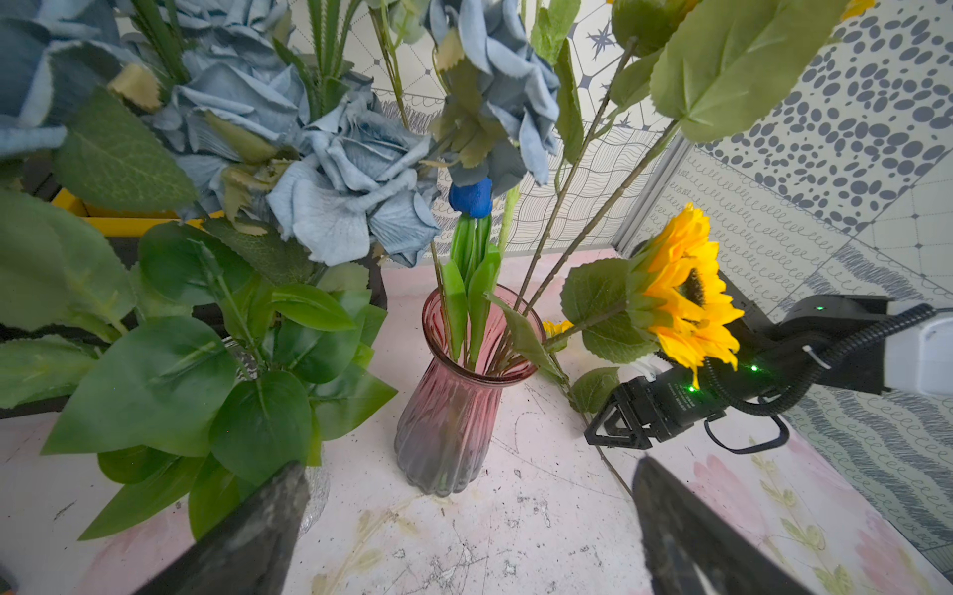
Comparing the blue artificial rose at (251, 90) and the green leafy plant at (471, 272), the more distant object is the green leafy plant.
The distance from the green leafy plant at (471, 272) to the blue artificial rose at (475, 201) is 5 centimetres.
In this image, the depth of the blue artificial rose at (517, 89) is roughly 13 centimetres.
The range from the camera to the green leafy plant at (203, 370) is 14 centimetres.
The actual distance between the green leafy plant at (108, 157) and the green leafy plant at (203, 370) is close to 8 centimetres.
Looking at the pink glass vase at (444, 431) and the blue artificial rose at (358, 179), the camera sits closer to the blue artificial rose.
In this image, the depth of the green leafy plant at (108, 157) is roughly 10 centimetres.
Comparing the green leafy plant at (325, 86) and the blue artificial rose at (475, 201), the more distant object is the blue artificial rose.
